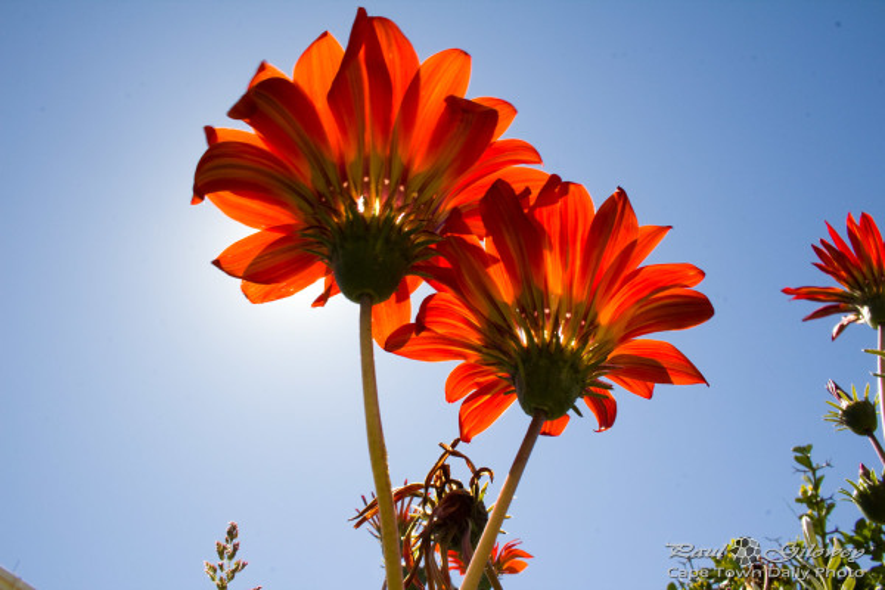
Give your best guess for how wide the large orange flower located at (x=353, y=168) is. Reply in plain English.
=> Something like 7cm.
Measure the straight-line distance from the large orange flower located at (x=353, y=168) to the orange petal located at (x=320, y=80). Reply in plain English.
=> I get 2cm.
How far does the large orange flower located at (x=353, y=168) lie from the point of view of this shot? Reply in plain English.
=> Its depth is about 20cm.
